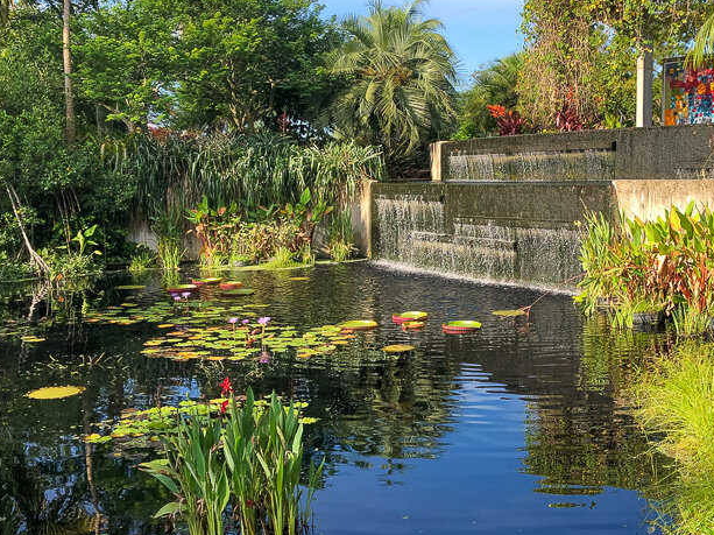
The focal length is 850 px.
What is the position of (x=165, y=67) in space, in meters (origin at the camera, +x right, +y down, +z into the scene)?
(-3.66, -3.86, 16.54)

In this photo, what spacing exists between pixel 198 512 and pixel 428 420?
6.50 ft

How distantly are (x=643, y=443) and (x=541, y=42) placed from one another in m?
14.8

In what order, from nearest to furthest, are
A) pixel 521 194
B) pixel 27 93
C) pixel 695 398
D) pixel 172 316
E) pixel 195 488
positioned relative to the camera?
pixel 195 488 → pixel 695 398 → pixel 172 316 → pixel 521 194 → pixel 27 93

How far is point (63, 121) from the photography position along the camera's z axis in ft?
49.8

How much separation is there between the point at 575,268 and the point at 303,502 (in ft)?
22.3

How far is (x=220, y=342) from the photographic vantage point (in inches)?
296

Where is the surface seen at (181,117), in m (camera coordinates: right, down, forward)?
(-3.59, -3.09, 17.65)

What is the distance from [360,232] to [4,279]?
5.77 metres

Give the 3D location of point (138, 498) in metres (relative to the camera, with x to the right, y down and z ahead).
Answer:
(-1.04, 1.10, 4.16)

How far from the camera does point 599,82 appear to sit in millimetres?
17113

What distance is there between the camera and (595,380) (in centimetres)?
586

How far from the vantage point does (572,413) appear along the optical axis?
5173 millimetres

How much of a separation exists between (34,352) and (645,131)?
8419 mm

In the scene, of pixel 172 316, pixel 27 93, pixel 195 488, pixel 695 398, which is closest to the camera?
pixel 195 488

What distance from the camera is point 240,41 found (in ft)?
52.0

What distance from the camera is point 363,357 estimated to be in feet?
22.6

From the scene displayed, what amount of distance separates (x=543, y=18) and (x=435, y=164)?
462cm

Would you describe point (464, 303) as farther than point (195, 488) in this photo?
Yes

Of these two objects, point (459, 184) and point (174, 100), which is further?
point (174, 100)

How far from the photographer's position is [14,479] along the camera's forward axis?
451 centimetres

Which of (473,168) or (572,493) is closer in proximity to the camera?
(572,493)

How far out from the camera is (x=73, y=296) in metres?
11.0
